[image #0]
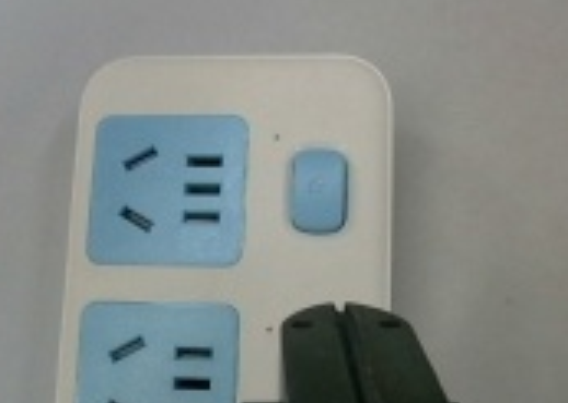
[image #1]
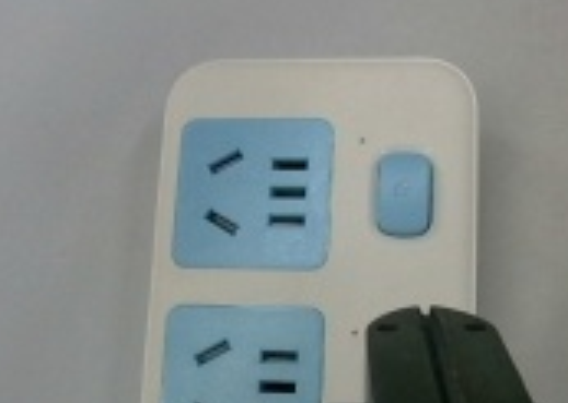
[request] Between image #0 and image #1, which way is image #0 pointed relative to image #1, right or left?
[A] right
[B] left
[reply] A
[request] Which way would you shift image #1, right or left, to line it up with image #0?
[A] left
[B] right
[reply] A
